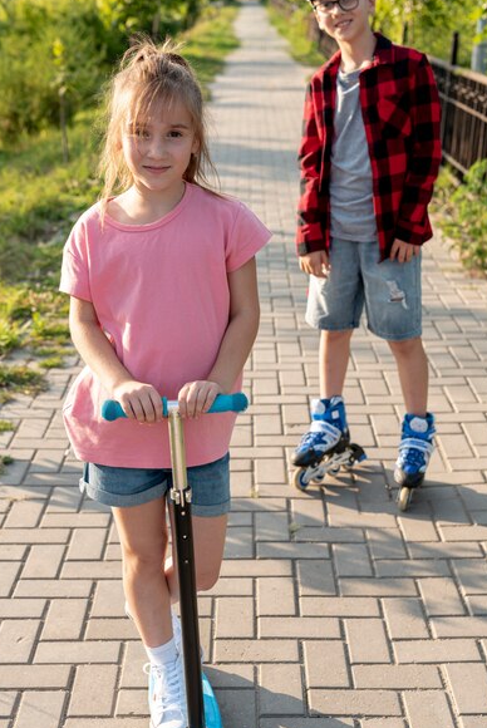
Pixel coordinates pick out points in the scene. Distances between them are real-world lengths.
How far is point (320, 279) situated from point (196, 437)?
4.79 feet

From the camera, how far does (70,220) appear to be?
27.9ft

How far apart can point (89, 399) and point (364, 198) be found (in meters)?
1.53

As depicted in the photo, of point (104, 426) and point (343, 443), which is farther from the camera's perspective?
point (343, 443)

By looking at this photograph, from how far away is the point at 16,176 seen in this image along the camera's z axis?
35.2 ft

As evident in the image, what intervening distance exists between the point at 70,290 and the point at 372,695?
1.42 m

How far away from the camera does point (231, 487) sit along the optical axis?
152 inches

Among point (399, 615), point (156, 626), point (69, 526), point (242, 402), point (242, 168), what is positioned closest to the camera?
point (242, 402)

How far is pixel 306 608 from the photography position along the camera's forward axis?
3.10m

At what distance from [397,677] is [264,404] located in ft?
6.82

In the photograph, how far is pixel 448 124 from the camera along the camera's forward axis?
30.9 feet

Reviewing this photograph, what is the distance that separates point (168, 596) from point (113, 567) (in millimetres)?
783

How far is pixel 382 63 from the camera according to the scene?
329 centimetres

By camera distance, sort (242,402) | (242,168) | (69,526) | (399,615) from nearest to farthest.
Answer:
(242,402)
(399,615)
(69,526)
(242,168)

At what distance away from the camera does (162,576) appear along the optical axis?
2.56 meters

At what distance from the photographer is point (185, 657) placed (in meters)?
2.28

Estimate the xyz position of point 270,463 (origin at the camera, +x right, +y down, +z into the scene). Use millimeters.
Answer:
(116, 429, 4083)

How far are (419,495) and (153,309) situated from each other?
186 cm

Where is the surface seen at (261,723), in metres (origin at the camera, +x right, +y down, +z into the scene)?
(0.05, 0.99, 2.61)

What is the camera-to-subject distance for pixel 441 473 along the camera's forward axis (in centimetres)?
394

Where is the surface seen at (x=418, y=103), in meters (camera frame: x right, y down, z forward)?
(0.61, -0.91, 3.32)

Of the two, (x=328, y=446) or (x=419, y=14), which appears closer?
(x=328, y=446)
